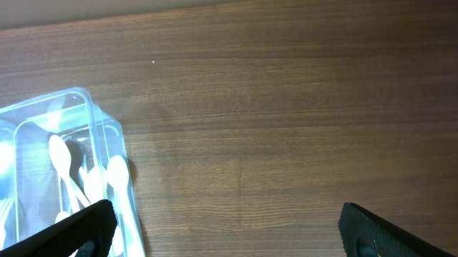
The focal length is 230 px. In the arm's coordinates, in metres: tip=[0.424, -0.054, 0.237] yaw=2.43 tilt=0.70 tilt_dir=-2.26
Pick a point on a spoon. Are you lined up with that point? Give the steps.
Spoon: at (117, 168)
Spot straight below the gripper: (230, 198)
Error right in the picture ≈ -0.169 m
Error up in the picture ≈ 0.040 m
Picture right, in the arm's axes = (cos(yaw), sin(yaw)) = (cos(2.43), sin(2.43)) = (-0.757, 0.653)
Picture up, in the arm's axes = (-sin(yaw), cos(yaw)) = (-0.653, -0.757)
Move = error right × picture right + error up × picture up = -0.169 × (-0.757, 0.653) + 0.040 × (-0.653, -0.757) = (0.102, -0.141) m
New position = tip + move = (0.424, -0.054) + (0.102, -0.141) = (0.526, -0.195) m
Length of the move = √(0.102² + (-0.141)²) = 0.174 m
Lined up (within 0.02 m)? 0.174 ≥ 0.02, so no
